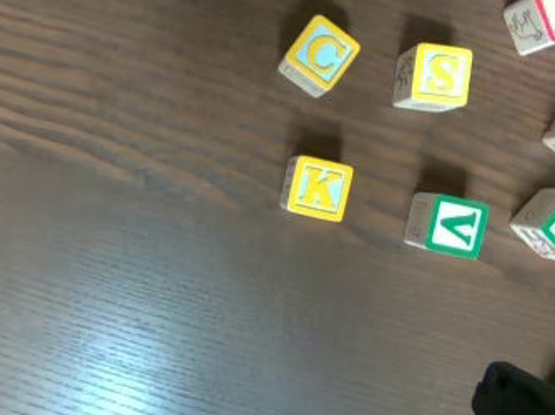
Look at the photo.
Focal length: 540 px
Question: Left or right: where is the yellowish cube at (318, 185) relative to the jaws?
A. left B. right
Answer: B

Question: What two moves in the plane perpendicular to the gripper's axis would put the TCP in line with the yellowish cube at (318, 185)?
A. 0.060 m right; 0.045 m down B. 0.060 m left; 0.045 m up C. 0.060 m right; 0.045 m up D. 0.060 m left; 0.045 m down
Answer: A

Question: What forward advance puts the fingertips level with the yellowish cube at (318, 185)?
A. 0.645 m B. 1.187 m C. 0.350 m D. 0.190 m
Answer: D

